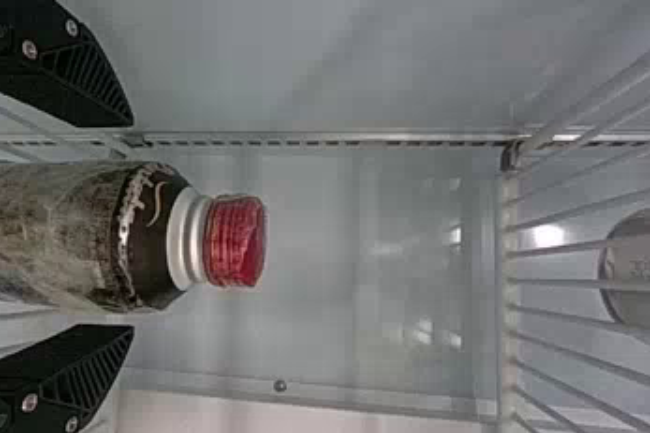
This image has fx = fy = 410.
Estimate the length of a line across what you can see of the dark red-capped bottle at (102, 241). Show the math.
Real size ≈ 6.2 cm
Edge pixels: (102, 160), (102, 313)
Size in pixels = 313 - 160 = 153 px
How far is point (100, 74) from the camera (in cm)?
15.1
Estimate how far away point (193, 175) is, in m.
0.33
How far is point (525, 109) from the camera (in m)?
0.23
